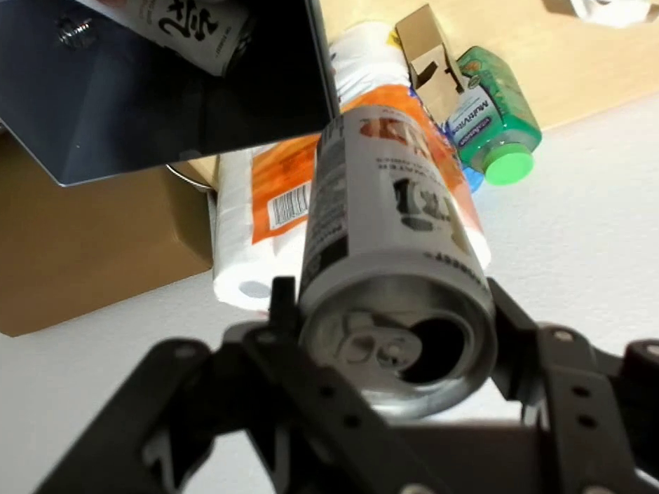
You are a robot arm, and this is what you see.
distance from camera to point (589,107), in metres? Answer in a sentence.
The camera depth at point (589,107) is 0.86 m.
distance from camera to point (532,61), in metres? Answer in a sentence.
The camera depth at point (532,61) is 0.77 m.
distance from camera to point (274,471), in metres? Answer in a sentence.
The camera depth at point (274,471) is 0.11 m.
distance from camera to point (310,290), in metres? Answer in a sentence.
The camera depth at point (310,290) is 0.14 m.
